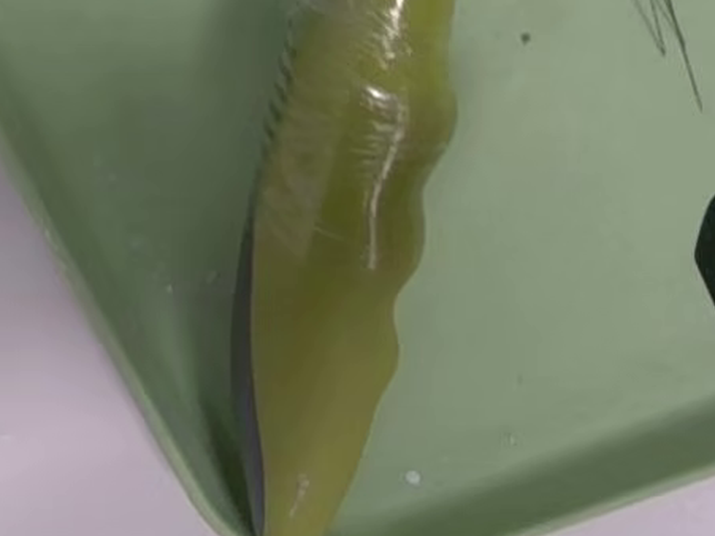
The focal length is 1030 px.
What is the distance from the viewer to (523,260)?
0.193m

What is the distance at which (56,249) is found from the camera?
186 millimetres

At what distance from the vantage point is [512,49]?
0.589 ft

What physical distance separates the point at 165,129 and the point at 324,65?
44mm

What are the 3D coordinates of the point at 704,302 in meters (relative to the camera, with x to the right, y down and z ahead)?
(0.063, 0.006, 0.196)

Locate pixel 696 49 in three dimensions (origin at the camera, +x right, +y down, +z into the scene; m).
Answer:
(0.057, -0.037, 0.181)

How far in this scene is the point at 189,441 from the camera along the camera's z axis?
202 millimetres

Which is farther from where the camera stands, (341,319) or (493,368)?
(493,368)

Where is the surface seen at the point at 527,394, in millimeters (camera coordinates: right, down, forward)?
(32, 24, 202)

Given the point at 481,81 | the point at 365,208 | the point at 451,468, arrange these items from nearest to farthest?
1. the point at 365,208
2. the point at 481,81
3. the point at 451,468

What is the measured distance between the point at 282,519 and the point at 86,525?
56 millimetres

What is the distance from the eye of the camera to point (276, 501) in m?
0.177

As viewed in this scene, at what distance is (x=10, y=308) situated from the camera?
0.194 m

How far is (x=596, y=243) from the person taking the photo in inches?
7.56

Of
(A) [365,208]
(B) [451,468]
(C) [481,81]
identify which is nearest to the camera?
(A) [365,208]

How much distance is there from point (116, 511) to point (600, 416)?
100 mm

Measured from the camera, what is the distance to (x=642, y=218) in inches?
7.51

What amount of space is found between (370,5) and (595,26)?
0.168 feet

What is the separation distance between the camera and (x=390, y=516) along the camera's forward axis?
210 mm

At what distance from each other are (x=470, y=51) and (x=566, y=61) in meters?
0.017

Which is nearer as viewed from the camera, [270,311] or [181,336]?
[270,311]

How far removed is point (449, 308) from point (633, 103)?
49 millimetres

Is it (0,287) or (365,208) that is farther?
(0,287)
